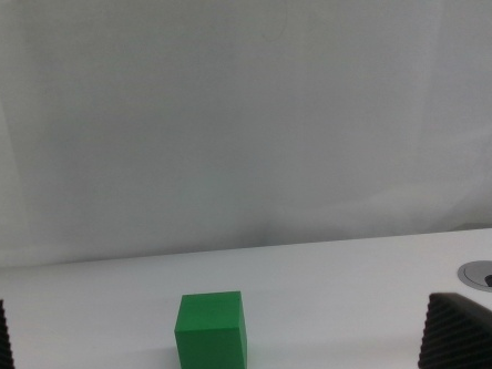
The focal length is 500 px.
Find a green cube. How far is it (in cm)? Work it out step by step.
Pixel: (211, 328)
Opposite edges: (176, 340), (245, 335)
Span in pixels = sqrt((245 - 176)**2 + (340 - 335)**2) = 69 px
Physical span ~ 5.3 cm
Distance from the camera = focal length * physical span / span in pixels = 500 * 5.3 / 69 = 38.4 cm
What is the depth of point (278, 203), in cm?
60.1
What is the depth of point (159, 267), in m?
0.591
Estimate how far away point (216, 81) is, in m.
0.543
